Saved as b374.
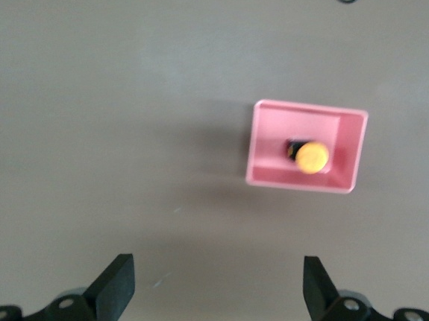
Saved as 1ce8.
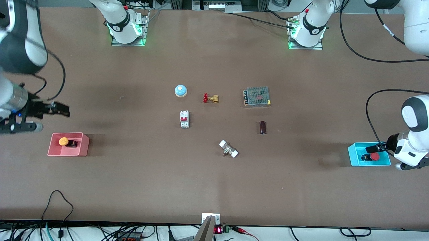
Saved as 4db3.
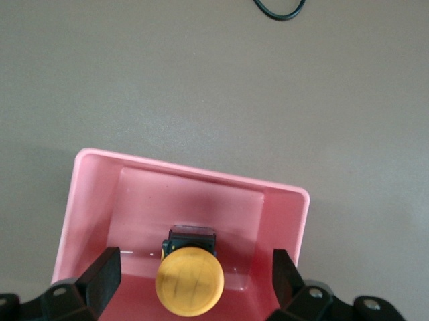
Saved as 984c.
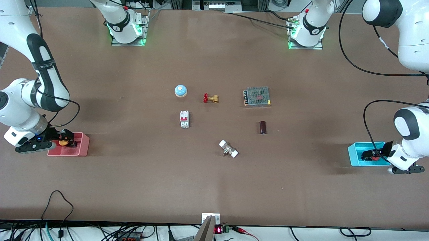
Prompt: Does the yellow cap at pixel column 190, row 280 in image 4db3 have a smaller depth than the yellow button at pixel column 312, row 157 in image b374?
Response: Yes

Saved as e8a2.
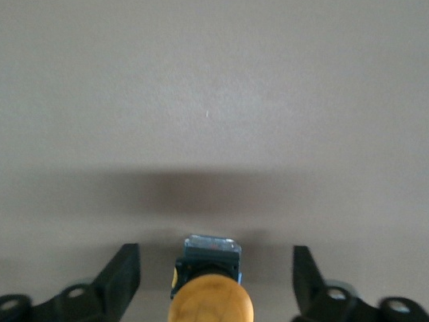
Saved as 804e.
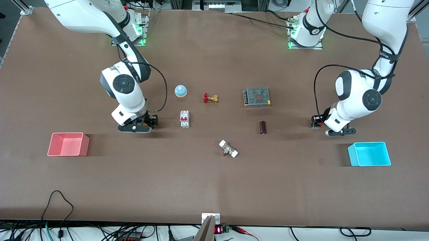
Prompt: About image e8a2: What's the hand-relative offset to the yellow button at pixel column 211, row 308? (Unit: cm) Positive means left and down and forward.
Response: 0.2, 1.1, -2.7

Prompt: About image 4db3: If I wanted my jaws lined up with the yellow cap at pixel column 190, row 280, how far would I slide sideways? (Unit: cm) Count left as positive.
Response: 0.4

